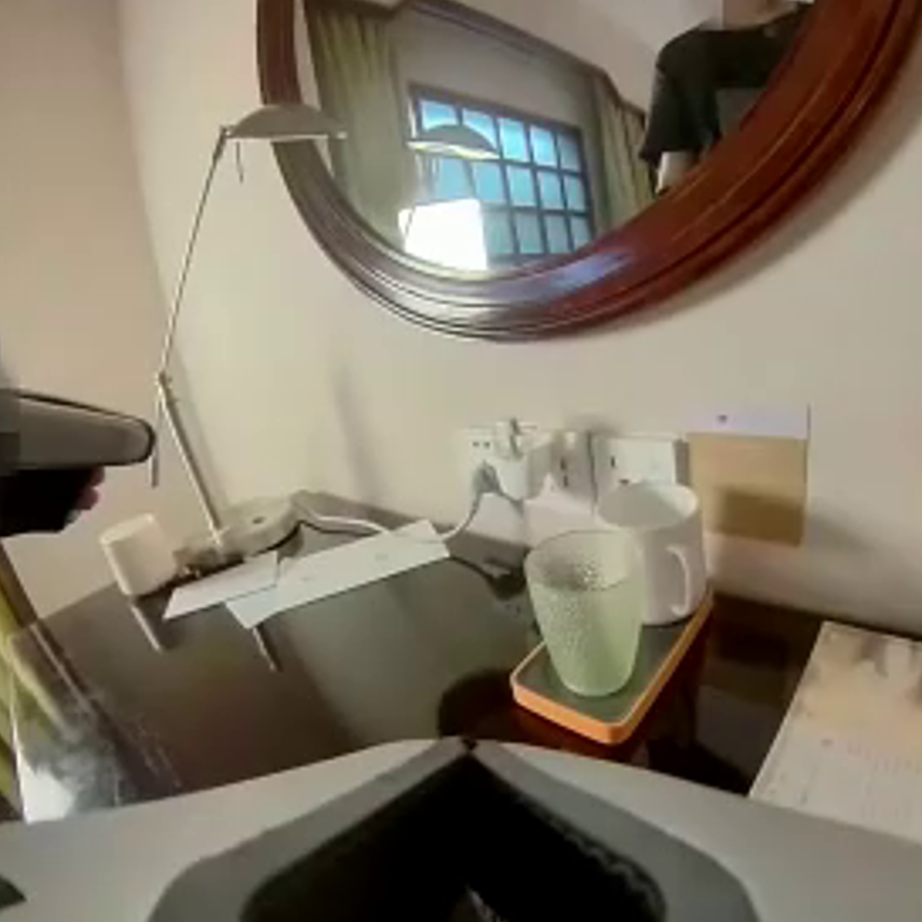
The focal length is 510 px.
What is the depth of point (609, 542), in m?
0.363
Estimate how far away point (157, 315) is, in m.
1.170
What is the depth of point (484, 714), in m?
0.363
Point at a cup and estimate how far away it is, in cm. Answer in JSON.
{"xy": [579, 606], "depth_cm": 30.7}
